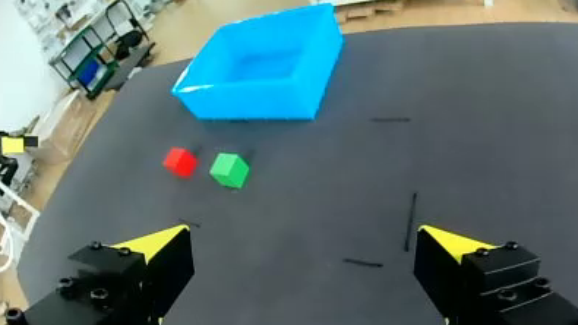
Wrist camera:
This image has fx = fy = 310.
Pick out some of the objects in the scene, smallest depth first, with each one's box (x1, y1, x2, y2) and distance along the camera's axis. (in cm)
green cube: [209, 154, 249, 189], 35.0 cm
red cube: [164, 148, 198, 177], 40.4 cm
blue plastic bin: [171, 4, 342, 120], 50.3 cm

